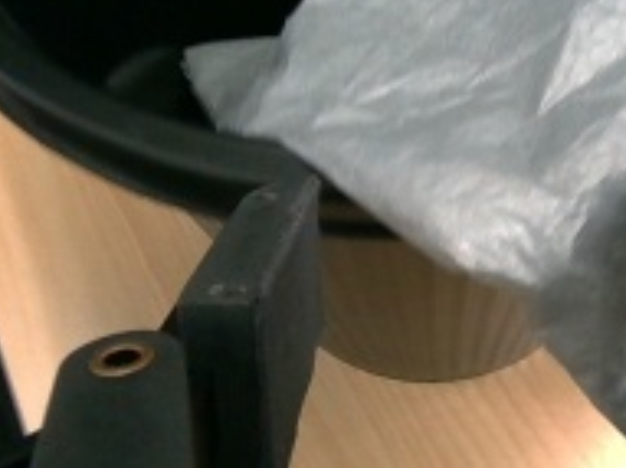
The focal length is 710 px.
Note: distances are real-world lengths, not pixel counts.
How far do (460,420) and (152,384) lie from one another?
1.017 feet

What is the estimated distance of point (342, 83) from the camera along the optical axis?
0.472 feet

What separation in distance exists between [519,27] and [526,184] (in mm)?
36

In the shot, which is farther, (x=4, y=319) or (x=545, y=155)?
(x=4, y=319)

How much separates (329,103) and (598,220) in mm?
56

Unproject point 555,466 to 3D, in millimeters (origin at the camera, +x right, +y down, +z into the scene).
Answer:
(118, 113, 337)

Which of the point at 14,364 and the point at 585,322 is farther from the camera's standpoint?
the point at 14,364

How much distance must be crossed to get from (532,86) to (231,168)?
0.06 metres

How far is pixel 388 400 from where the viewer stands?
36.6 centimetres

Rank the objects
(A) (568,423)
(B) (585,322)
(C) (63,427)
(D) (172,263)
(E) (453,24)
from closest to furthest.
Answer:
1. (C) (63,427)
2. (B) (585,322)
3. (E) (453,24)
4. (A) (568,423)
5. (D) (172,263)

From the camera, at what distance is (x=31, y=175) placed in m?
0.46

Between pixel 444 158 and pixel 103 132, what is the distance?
7.0cm

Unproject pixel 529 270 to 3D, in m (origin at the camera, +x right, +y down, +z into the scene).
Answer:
(0.039, 0.006, 0.124)

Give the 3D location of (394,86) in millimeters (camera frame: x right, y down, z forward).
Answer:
(17, -30, 143)

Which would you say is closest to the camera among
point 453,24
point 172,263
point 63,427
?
point 63,427

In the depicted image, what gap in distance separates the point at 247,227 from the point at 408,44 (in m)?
0.07

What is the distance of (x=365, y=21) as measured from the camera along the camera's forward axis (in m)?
0.15

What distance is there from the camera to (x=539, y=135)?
0.13m

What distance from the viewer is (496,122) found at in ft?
0.43

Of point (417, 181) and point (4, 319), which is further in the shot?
point (4, 319)

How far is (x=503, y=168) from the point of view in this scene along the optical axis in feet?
0.42

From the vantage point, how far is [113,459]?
0.197ft

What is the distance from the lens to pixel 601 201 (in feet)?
0.39
